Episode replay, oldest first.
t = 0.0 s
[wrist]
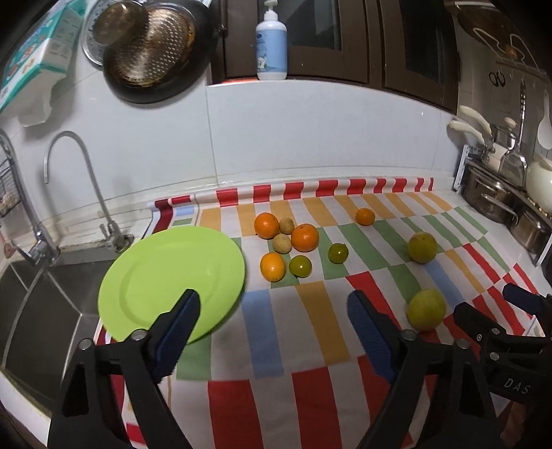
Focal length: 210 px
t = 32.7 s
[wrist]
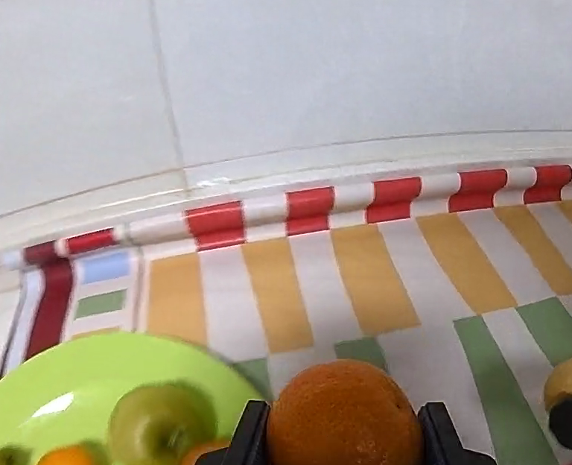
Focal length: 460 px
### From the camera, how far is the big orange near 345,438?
90 mm or so.

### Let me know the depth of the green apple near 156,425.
I'd say 186 mm.

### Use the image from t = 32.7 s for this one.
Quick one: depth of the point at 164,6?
The point at 164,6 sits about 262 mm away.

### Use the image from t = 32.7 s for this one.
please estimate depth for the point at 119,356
It's roughly 257 mm from the lens.

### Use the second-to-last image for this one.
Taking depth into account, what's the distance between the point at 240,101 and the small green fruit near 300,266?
The distance is about 308 mm.

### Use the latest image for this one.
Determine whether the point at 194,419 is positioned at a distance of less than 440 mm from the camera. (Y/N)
Y.

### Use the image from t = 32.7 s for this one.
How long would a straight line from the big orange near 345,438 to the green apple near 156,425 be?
Best guess: 127 mm.

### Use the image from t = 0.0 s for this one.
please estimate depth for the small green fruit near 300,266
The small green fruit near 300,266 sits about 264 mm away.

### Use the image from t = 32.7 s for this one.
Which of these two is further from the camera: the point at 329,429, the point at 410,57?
The point at 410,57 is further away.

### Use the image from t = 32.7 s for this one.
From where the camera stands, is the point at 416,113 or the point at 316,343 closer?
That would be the point at 316,343.

